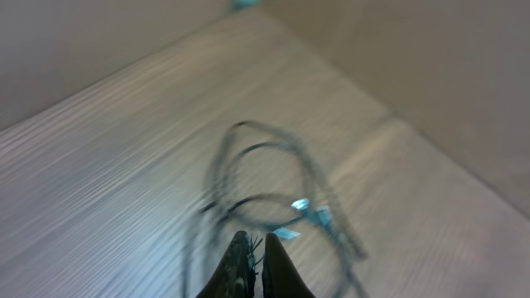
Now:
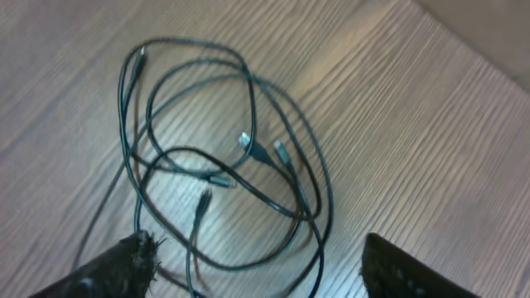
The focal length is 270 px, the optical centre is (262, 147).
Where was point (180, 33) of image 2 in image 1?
[257, 124]
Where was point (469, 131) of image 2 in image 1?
[468, 221]
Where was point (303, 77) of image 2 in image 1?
[342, 165]
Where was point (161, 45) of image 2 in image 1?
[244, 130]
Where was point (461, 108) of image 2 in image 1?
[458, 203]
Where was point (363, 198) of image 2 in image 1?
[393, 266]
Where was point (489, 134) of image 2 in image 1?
[483, 226]
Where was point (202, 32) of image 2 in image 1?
[272, 126]
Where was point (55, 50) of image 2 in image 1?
[169, 123]
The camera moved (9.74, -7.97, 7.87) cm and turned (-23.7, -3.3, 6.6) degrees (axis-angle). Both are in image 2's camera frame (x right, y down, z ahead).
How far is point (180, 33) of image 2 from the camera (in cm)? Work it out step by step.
In image 1: (257, 124)
Lens distortion: small
With the camera's turn undone = (257, 124) rotated by (23.7, 3.3, -6.6) degrees = (263, 0)
Parallax in x = 263 - 180 = 83 px
Pixels from centre = 263 - 262 = 1 px
Depth = (focal length * move right - pixels from centre * move ahead) / parallax = (270 * 9.74 - 1 * 7.87) / 83 = (2629.8 - 7.87) / 83 = 2621.93 / 83 = 31.6 cm
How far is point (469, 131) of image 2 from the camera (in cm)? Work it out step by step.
In image 1: (468, 221)
Lens distortion: small
With the camera's turn undone = (468, 221) rotated by (23.7, 3.3, -6.6) degrees = (493, 82)
Parallax in y = 82 - 131 = -49 px
Pixels from centre = 82 - 147 = -65 px
Depth = (focal length * move down - pixels from centre * move ahead) / parallax = (270 * (-7.97) - (-65) * 7.87) / (-49) = (-2151.9 - (-511.55)) / (-49) = -1640.35 / (-49) = 33.5 cm
